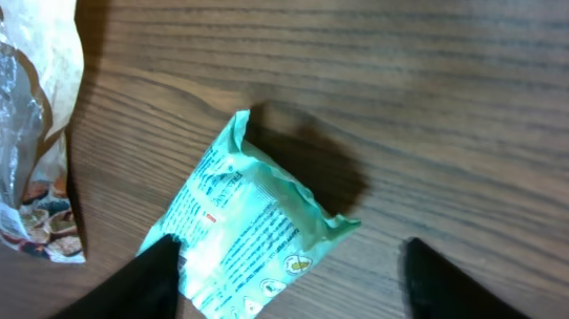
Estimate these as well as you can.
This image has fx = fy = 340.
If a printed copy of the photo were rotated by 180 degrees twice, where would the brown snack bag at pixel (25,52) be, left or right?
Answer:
Left
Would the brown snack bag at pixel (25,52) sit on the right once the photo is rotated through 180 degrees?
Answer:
Yes
